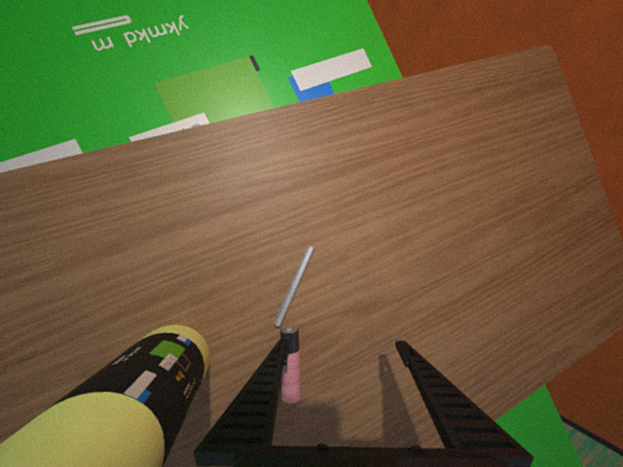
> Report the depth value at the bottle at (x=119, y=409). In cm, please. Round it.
It's roughly 8cm from the lens.
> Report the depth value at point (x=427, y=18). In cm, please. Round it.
It's roughly 45cm from the lens.
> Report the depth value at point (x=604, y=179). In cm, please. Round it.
It's roughly 33cm from the lens.
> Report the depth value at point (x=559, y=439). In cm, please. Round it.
It's roughly 23cm from the lens.
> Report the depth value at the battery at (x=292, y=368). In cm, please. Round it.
It's roughly 16cm from the lens.
